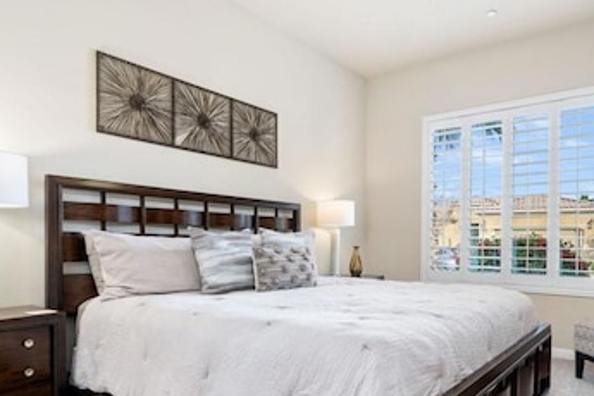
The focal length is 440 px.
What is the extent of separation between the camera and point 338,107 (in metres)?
5.02

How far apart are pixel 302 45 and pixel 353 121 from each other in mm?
1040

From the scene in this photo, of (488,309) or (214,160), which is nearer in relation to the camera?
(488,309)

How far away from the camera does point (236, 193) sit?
12.9 feet

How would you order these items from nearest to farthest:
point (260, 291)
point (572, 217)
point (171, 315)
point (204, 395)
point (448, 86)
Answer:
point (204, 395), point (171, 315), point (260, 291), point (572, 217), point (448, 86)

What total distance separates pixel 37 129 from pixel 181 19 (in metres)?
1.36

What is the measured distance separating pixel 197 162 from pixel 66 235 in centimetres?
111

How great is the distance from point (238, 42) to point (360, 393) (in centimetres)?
344

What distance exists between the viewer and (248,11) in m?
4.13

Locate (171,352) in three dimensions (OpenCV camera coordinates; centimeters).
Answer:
(-52, 68, 194)

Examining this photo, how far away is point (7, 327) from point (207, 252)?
1.04m

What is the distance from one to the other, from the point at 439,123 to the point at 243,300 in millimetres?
3284

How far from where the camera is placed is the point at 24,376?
7.55 ft

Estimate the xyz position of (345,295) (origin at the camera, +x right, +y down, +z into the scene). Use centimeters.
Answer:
(30, 58, 249)

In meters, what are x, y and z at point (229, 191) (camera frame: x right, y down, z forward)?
(-0.52, -0.02, 3.88)

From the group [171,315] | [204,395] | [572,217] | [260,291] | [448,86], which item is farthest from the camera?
[448,86]

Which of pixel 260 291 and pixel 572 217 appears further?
pixel 572 217

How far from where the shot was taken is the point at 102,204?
3.10 m

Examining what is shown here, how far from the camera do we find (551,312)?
366 cm

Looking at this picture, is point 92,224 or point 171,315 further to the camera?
point 92,224

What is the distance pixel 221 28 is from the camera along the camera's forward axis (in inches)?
154

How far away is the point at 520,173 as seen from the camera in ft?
13.1

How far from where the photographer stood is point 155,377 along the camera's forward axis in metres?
1.99
